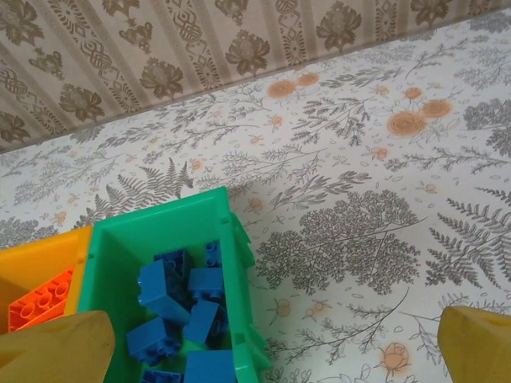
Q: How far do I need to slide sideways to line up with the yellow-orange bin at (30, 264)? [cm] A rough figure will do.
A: left: 22 centimeters
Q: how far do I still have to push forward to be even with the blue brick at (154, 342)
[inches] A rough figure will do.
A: 4 inches
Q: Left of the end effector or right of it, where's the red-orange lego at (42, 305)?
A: left
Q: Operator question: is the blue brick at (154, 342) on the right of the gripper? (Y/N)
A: N
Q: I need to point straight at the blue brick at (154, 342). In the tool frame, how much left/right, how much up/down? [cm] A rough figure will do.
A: left: 9 centimeters, down: 13 centimeters
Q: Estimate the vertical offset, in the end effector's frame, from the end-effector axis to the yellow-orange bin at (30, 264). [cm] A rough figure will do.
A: down: 10 centimeters
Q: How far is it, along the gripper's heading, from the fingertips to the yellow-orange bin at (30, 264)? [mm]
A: 172 millimeters
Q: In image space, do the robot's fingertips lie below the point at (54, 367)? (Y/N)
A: N
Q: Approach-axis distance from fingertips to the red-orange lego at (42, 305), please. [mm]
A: 152 millimeters
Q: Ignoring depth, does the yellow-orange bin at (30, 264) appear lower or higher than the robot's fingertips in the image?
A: higher
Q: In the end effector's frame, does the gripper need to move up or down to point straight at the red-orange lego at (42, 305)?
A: down
